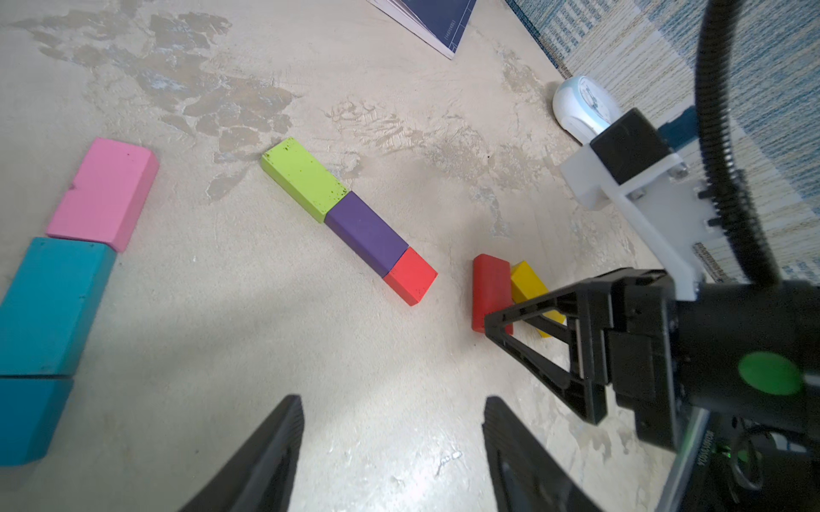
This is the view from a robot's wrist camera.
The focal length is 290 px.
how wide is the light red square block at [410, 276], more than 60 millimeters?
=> no
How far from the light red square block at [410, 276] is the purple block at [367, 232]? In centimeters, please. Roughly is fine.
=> roughly 5 centimeters
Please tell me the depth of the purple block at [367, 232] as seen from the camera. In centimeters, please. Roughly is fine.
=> roughly 22 centimeters
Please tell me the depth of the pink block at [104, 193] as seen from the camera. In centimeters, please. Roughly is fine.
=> roughly 16 centimeters
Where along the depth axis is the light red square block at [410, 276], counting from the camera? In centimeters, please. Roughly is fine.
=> roughly 22 centimeters
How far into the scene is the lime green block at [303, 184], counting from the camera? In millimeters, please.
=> roughly 214 millimeters
